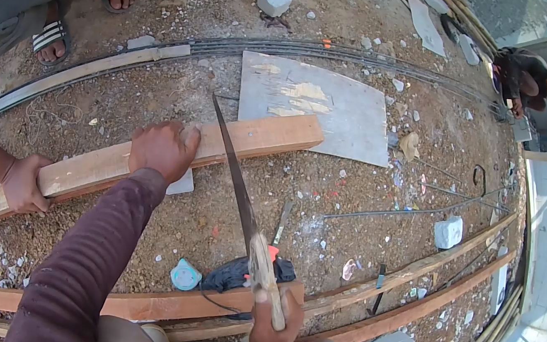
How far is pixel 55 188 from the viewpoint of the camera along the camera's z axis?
1.104ft

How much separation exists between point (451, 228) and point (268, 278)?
0.939 m

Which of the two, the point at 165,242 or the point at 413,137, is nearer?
the point at 165,242

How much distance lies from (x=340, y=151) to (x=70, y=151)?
721 mm

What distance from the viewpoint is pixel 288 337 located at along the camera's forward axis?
29.5cm

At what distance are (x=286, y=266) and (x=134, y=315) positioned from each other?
1.313 feet

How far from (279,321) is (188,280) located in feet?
1.013

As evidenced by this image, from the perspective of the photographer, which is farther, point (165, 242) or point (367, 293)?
point (367, 293)

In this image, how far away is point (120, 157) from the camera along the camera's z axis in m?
0.389

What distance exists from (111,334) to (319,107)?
2.256 ft

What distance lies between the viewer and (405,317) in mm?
737

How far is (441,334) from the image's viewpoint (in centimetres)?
96.8

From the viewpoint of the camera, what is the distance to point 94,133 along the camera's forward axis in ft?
1.647

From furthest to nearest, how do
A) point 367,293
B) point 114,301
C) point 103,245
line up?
point 367,293
point 114,301
point 103,245

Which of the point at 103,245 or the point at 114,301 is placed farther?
the point at 114,301

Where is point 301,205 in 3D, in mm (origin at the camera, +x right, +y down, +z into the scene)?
(76, 90, 677)

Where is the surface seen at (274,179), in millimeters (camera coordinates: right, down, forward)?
(4, 23, 651)

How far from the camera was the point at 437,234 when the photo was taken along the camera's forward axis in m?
0.915

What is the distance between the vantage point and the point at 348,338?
639 mm

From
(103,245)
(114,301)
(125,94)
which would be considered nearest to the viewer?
(103,245)

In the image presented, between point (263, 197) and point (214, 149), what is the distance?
0.785 feet

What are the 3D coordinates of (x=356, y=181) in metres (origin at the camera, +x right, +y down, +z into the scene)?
(0.256, 0.027, 0.755)

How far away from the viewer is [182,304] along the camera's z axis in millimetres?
498
